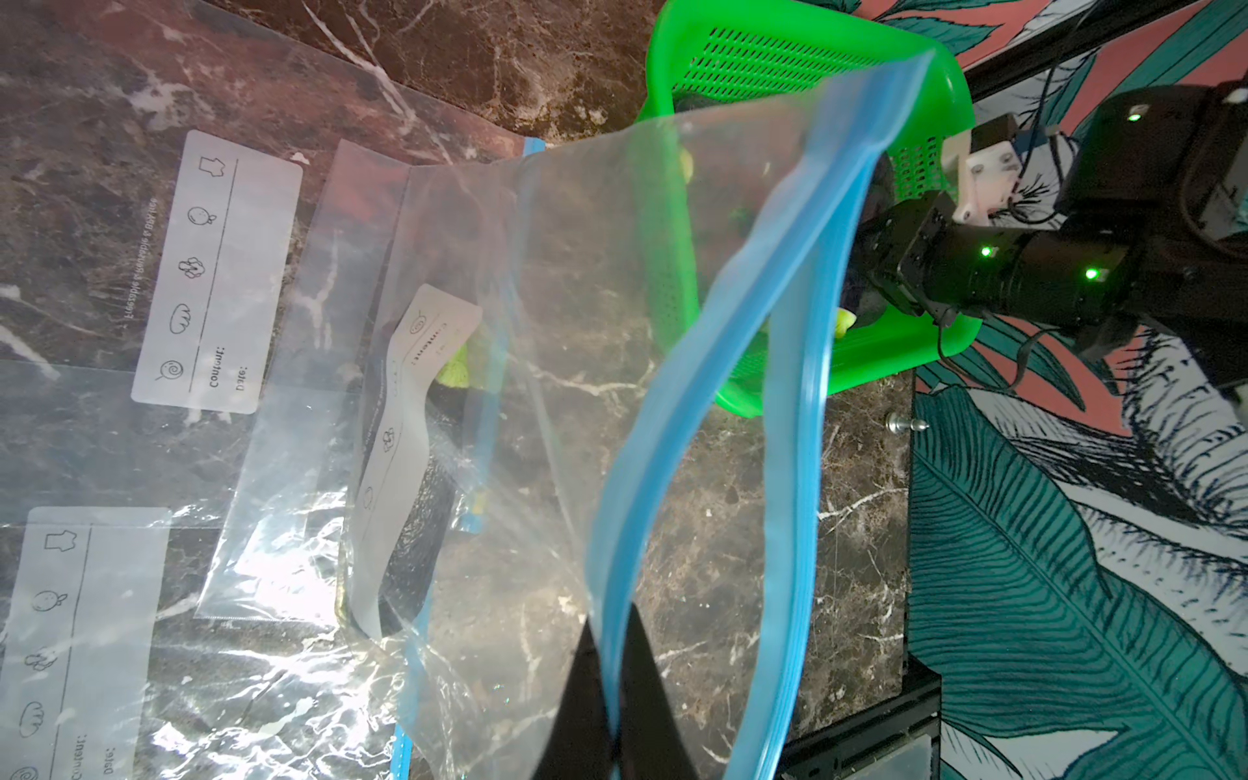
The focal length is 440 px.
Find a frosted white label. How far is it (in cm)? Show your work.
Position in the image: (236, 196)
Endpoints: (192, 407), (248, 148)
Size in pixels = √((248 - 192)² + (407 - 148)²) = 265 px
Real size ≈ 13.9 cm
Depth = focal length · real size / size in pixels = 440 · 13.9 / 265 = 23.1 cm
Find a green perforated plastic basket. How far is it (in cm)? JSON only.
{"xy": [730, 50], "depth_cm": 32.1}
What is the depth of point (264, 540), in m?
0.252
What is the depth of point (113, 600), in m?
0.224
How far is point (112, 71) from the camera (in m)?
0.222
